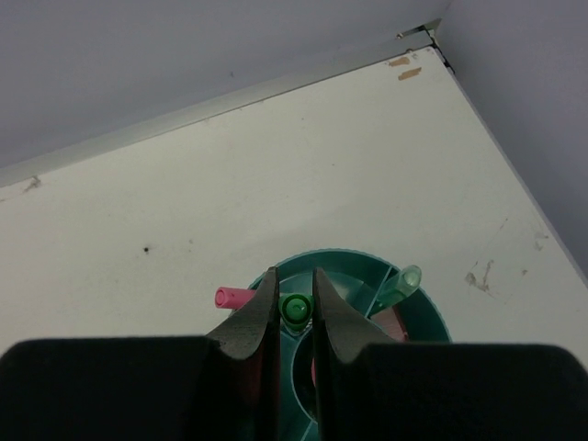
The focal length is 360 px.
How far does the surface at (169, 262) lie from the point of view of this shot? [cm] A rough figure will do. I'd estimate 32cm.
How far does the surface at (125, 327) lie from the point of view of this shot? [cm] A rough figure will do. I'd estimate 30cm.
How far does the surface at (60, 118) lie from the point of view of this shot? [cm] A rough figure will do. I'd estimate 33cm.
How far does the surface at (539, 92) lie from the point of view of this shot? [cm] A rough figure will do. I'd estimate 36cm.
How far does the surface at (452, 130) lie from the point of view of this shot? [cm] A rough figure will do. I'd estimate 39cm.
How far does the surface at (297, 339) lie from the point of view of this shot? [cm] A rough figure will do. I'd estimate 20cm.
